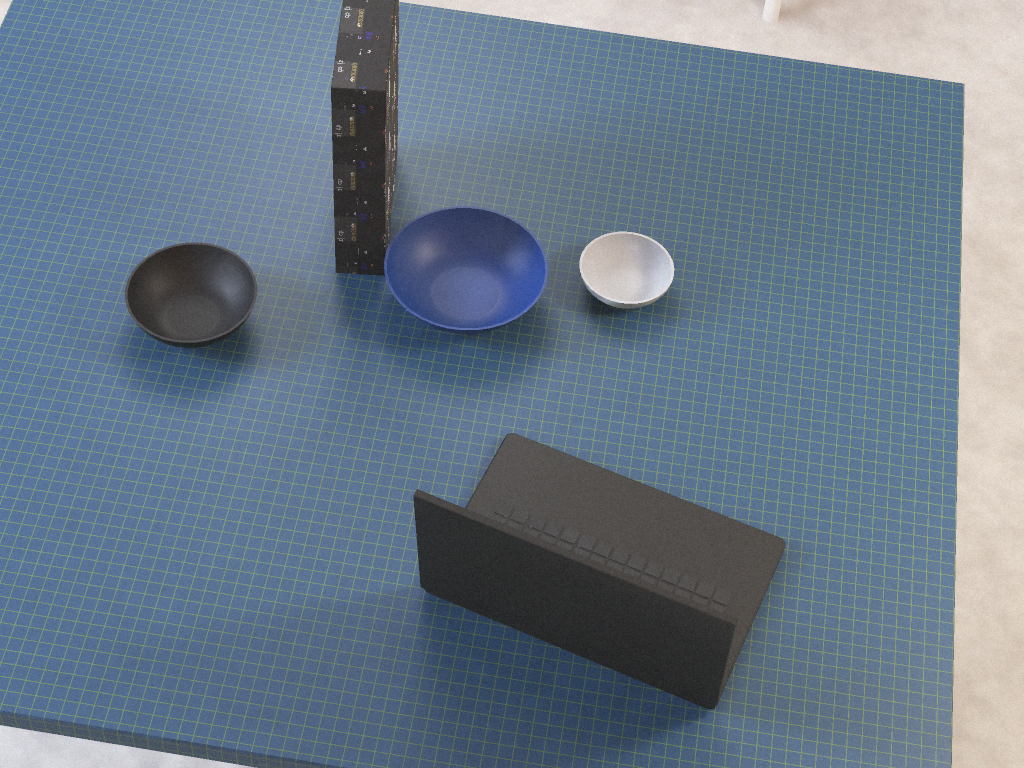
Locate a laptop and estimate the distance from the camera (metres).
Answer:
(589, 590), 1.877 metres

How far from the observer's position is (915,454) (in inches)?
86.29

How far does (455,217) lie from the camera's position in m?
2.317

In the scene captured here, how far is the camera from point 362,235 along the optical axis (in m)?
2.253

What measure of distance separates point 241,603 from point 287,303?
400 millimetres

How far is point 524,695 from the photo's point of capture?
198.3 centimetres

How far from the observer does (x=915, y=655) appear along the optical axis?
2.035 m

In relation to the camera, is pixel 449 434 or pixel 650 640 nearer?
pixel 650 640

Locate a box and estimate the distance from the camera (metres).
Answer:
[364,133], 2.124 metres

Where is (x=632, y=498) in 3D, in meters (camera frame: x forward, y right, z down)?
(2.121, 0.128, 0.122)

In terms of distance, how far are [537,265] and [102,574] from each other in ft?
1.992

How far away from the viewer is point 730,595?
2.052 metres

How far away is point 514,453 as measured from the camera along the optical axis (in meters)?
2.149

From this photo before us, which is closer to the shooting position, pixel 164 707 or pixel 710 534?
pixel 164 707

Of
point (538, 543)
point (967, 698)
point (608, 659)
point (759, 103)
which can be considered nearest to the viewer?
point (538, 543)

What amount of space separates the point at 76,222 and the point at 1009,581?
1407 millimetres

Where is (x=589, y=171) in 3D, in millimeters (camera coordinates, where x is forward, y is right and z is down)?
(2427, 94, -259)

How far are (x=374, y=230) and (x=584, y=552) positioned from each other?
17.78 inches

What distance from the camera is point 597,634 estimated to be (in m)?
1.950
